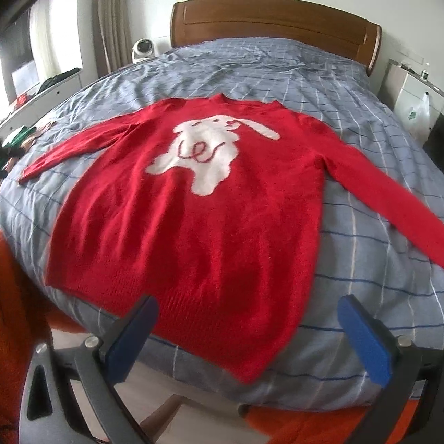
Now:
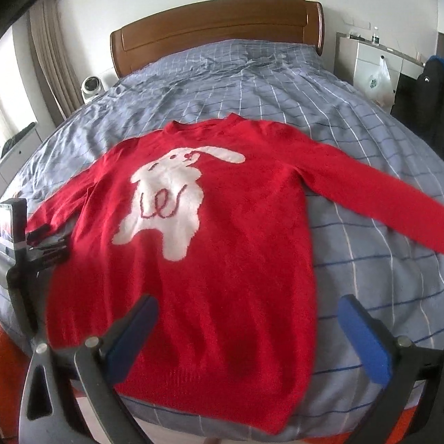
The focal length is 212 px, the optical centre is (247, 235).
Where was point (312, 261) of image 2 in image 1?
[319, 226]
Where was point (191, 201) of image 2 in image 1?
[226, 155]
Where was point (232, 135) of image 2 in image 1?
[272, 118]
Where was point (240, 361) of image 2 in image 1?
[236, 293]
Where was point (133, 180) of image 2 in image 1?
[175, 130]
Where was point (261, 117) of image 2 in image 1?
[301, 111]
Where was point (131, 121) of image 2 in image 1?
[180, 86]
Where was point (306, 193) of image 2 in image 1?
[326, 177]
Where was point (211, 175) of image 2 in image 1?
[247, 141]
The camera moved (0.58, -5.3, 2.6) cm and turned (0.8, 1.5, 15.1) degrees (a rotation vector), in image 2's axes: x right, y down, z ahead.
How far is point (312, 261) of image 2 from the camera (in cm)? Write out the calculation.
Same point in image 1: (319, 226)
Lens distortion: small
Corrected for the turn = (319, 226) rotated by (-0.8, -1.5, -15.1) degrees = (308, 211)
Parallax in y = 211 − 261 = -50 px
Pixels from centre = 211 − 235 = -24 px
Depth = (focal length × move down − pixels from centre × move ahead) ÷ parallax = (212 × (-5.3) − (-24) × 2.6) ÷ (-50) = (-1123.6 − (-62.4)) ÷ (-50) = -1061.2 ÷ (-50) = 21.2 cm
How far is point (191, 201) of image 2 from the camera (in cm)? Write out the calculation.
Same point in image 1: (226, 155)
Lens distortion: too large to triangulate
Depth by eye ≈ 25.4 cm
